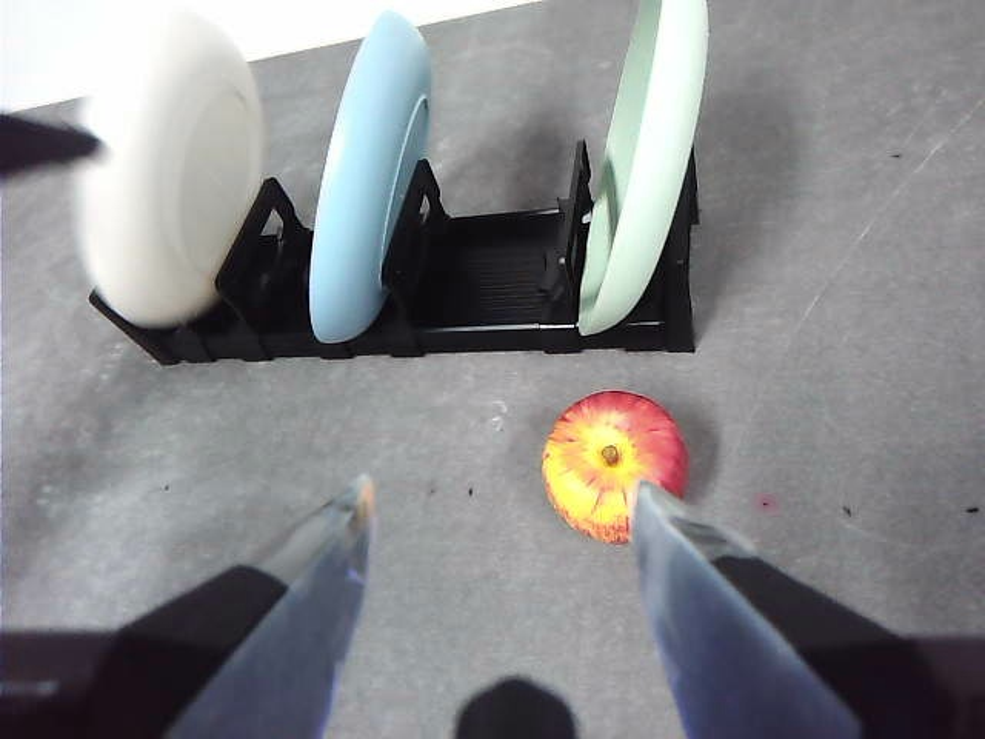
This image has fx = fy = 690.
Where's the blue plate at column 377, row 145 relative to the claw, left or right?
left
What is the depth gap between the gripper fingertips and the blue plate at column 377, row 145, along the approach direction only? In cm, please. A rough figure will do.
24
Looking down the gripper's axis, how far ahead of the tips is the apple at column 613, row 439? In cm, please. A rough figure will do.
17
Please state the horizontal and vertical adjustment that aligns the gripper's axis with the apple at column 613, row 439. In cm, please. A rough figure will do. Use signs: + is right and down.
[5, 8]
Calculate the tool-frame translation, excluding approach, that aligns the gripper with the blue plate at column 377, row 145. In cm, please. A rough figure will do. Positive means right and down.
[-6, -5]
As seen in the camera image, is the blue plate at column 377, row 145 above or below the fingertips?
above
